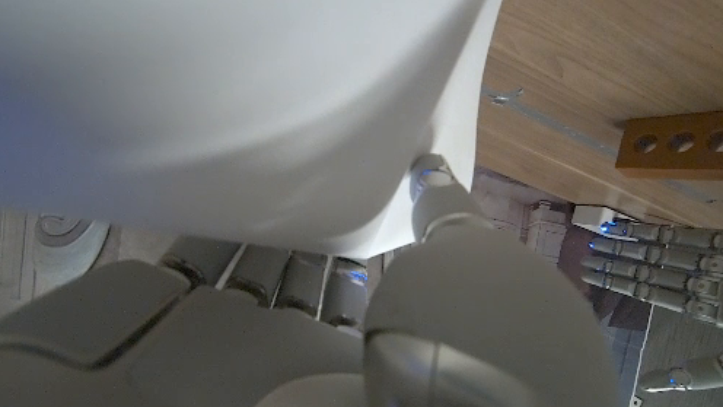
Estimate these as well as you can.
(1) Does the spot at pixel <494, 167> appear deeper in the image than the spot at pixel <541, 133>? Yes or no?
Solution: yes
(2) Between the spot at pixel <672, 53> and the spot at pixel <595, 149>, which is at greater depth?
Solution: It would be the spot at pixel <595, 149>.
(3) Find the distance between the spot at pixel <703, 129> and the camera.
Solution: Maybe 0.350m.
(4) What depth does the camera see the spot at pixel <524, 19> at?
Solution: Close to 0.290m.
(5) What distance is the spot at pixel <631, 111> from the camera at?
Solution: About 0.382m from the camera.
